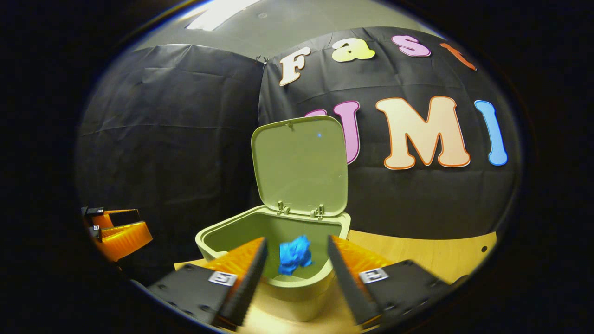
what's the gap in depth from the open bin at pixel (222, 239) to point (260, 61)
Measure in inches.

25.2

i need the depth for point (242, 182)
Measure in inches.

33.8

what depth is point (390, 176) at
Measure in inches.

19.2

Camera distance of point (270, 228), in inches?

13.4

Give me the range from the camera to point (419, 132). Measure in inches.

15.2

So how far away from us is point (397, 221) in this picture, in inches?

18.4

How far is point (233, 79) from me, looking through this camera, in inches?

28.3

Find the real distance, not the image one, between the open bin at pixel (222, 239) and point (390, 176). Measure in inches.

22.5

